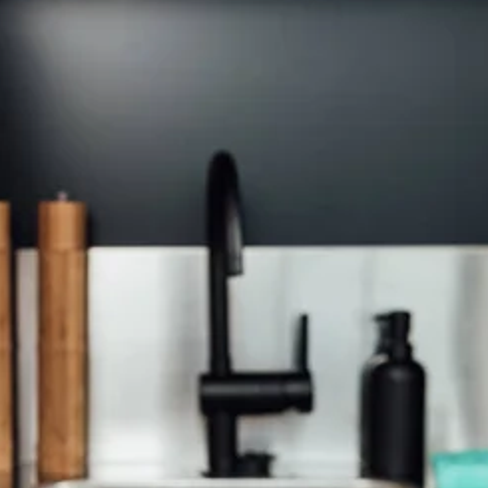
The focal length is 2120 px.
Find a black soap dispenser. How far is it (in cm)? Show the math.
Position in the image: (395, 407)
Opposite edges: (395, 311), (395, 481)
Apparent size = 481 − 311 = 170 px
Real size ≈ 17.3 cm
Distance from the camera = focal length × real size / apparent size = 2120 × 17.3 / 170 = 215.7 cm
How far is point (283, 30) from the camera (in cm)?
225.8
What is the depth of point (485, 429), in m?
2.253
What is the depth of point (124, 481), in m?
2.185
